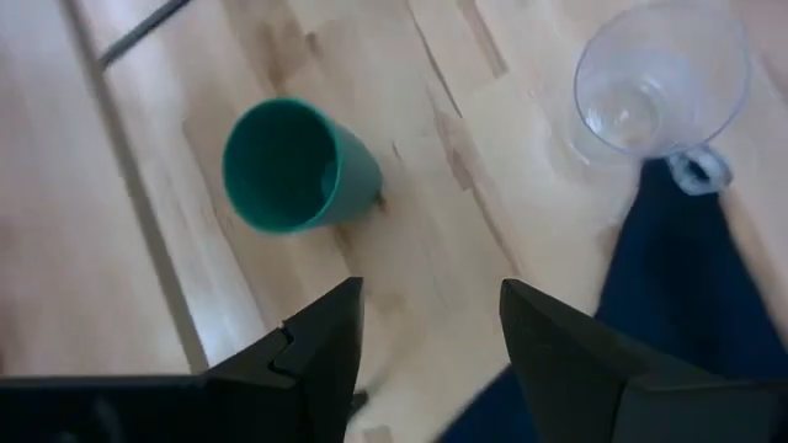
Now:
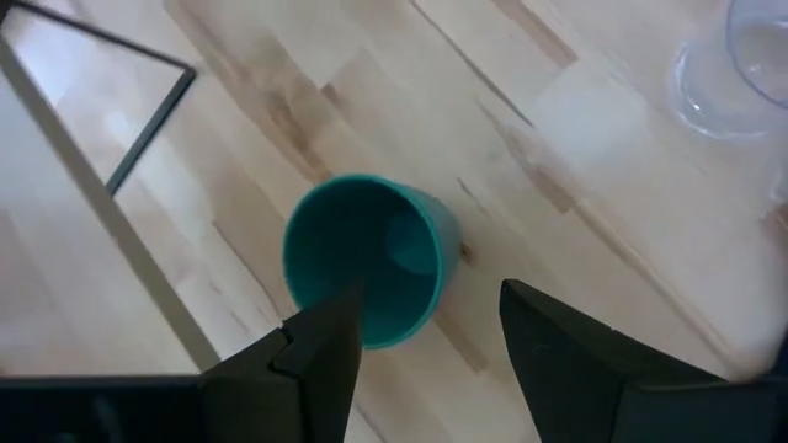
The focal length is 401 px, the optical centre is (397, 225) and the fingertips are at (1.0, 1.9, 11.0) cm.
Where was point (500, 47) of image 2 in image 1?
[454, 44]
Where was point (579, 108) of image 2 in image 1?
[498, 112]
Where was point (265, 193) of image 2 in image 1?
[235, 111]
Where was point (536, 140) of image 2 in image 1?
[459, 128]
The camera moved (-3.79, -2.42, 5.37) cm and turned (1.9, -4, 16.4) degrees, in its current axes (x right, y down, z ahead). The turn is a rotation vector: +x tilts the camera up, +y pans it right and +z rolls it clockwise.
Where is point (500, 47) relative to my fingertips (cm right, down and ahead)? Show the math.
In image 1: (454, 44)
Lens distortion: small
With the camera's turn undone = (454, 44) rotated by (-1.9, 4, -16.4) degrees = (430, 46)
Parallax in x = 430 - 500 = -70 px
Pixels from centre = 430 - 397 = 33 px
Depth = (focal length · move right - pixels from centre · move ahead) / parallax = (401 · (-3.79) - 33 · 5.37) / (-70) = (-1519.79 - 177.21) / (-70) = -1697 / (-70) = 24.2 cm
Right of the camera = (x - centre x) · depth / focal length = (500 - 397) · 24.2 / 401 = 6.2 cm
Down from the camera = (y - centre y) · depth / focal length = (47 - 225) · 24.2 / 401 = -10.7 cm
Offset = (right, down, depth) - fingertips = (6.2, -10.7, 24.2) - (1.0, 1.9, 11.0) = (5.2, -12.6, 13.2) cm
If I closed now, would that point be between the fingertips? no
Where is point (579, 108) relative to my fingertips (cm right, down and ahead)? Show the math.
In image 1: (498, 112)
Lens distortion: small
With the camera's turn undone = (498, 112) rotated by (-1.9, 4, -16.4) degrees = (492, 96)
Parallax in x = 492 - 579 = -87 px
Pixels from centre = 492 - 397 = 95 px
Depth = (focal length · move right - pixels from centre · move ahead) / parallax = (401 · (-3.79) - 95 · 5.37) / (-87) = (-1519.79 - 510.15) / (-87) = -2029.94 / (-87) = 23.3 cm
Right of the camera = (x - centre x) · depth / focal length = (579 - 397) · 23.3 / 401 = 10.6 cm
Down from the camera = (y - centre y) · depth / focal length = (108 - 225) · 23.3 / 401 = -6.8 cm
Offset = (right, down, depth) - fingertips = (10.6, -6.8, 23.3) - (1.0, 1.9, 11.0) = (9.6, -8.7, 12.3) cm
If I closed now, would that point be between the fingertips? no
